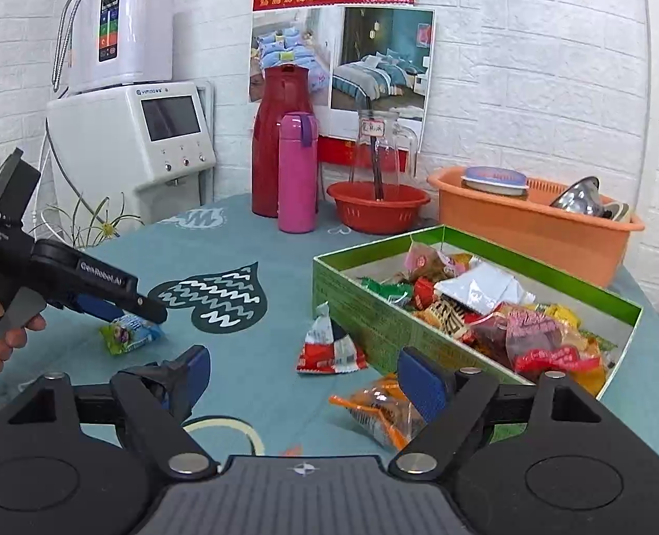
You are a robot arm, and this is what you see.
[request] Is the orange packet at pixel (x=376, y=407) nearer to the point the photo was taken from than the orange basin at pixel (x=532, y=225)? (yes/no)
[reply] Yes
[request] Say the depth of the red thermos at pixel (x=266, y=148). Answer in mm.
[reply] Estimated at 670 millimetres.
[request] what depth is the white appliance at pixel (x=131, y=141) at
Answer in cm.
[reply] About 67.5 centimetres from the camera.
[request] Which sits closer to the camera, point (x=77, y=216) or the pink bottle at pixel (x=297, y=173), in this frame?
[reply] The nearer one is the pink bottle at pixel (x=297, y=173).
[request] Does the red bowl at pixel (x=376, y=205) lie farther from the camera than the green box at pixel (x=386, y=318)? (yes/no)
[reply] Yes
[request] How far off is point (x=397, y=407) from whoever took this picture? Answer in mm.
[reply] Around 227 millimetres.
